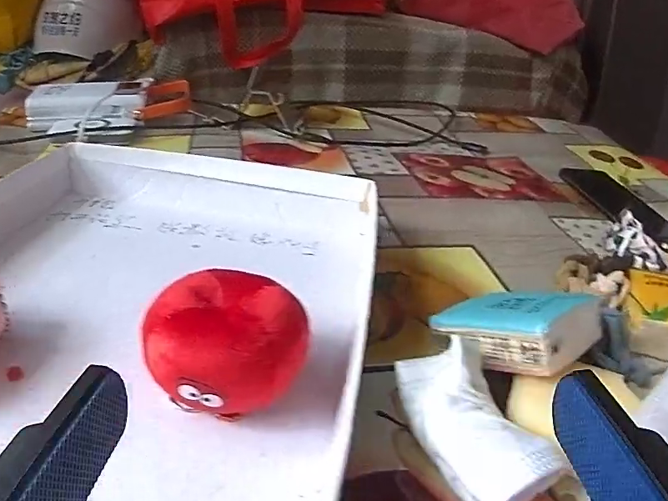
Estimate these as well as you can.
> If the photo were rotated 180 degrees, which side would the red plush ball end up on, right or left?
right
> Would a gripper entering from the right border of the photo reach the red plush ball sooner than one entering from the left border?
no
